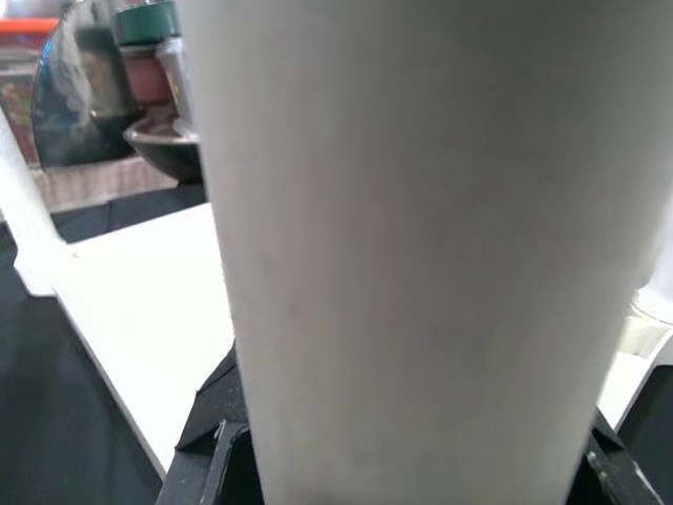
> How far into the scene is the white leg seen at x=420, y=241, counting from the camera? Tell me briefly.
Estimated at 45 millimeters.
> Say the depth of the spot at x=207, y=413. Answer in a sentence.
It's 68 millimeters away.
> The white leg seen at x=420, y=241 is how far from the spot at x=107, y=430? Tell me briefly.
About 294 millimeters apart.
